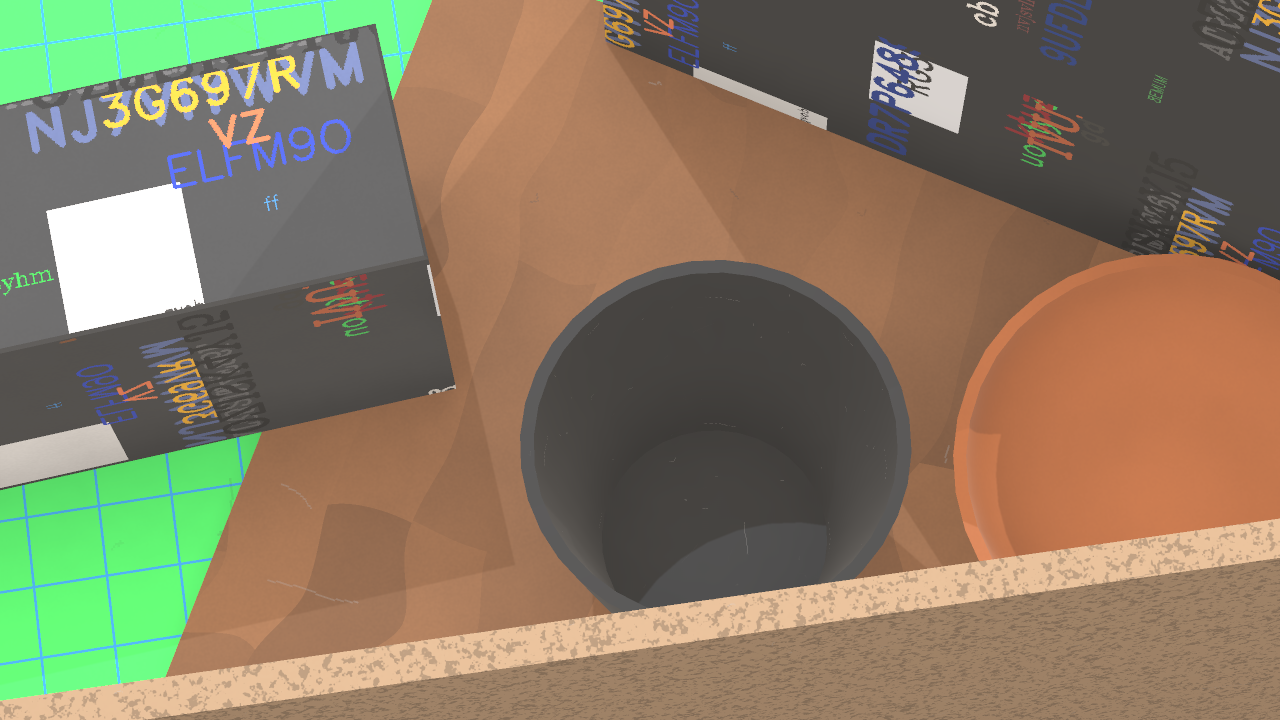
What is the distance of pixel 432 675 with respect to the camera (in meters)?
0.599

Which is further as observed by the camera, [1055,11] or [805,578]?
[805,578]

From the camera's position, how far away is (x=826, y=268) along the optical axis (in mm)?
856

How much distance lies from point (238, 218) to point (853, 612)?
0.218 m

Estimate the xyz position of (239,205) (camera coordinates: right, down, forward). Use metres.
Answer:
(-0.088, -0.034, 0.765)

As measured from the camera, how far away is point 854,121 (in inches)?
33.63

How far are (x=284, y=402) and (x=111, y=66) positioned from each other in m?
0.109

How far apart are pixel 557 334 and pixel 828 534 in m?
0.084

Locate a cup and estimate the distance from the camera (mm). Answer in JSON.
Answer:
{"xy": [714, 438], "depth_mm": 838}

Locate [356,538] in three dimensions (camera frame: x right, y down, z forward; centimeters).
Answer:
(-6.8, 4.3, 83.6)

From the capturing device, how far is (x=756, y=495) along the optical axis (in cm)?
83.4

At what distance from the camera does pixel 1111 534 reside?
82.9cm

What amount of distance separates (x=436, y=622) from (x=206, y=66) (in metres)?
0.146

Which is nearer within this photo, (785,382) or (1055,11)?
(1055,11)

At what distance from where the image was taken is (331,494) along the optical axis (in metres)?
0.840

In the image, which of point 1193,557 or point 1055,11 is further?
point 1055,11

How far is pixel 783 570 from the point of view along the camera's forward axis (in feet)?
2.715

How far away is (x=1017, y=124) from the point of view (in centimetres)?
81.4
